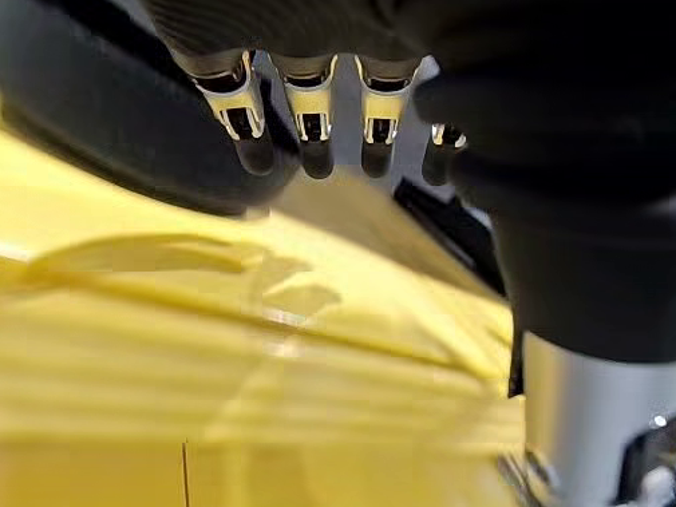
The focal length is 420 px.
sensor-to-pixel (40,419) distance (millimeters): 131
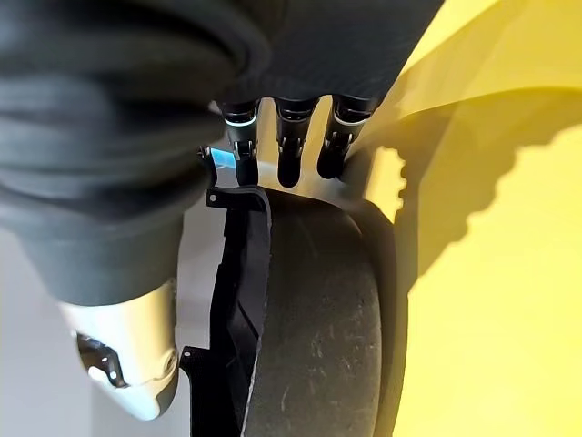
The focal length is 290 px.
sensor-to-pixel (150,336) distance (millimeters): 80
